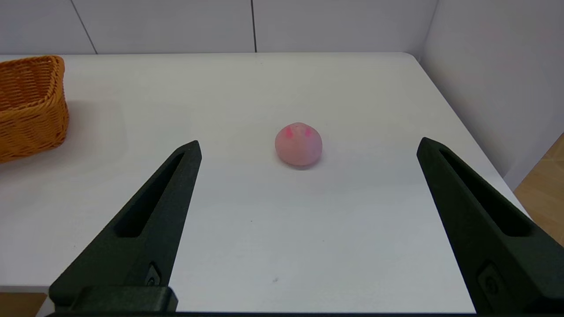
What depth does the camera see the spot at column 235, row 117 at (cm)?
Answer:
~51.0 cm.
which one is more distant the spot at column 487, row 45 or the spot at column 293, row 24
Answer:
The spot at column 293, row 24.
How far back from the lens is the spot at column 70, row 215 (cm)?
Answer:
~36.1 cm.
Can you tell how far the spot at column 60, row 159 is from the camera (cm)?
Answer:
~44.4 cm.
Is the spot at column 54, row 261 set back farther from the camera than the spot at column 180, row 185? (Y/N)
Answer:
Y.
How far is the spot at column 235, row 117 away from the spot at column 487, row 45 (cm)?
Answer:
~43.2 cm.
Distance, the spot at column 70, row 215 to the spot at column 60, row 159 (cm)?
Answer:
~13.5 cm.
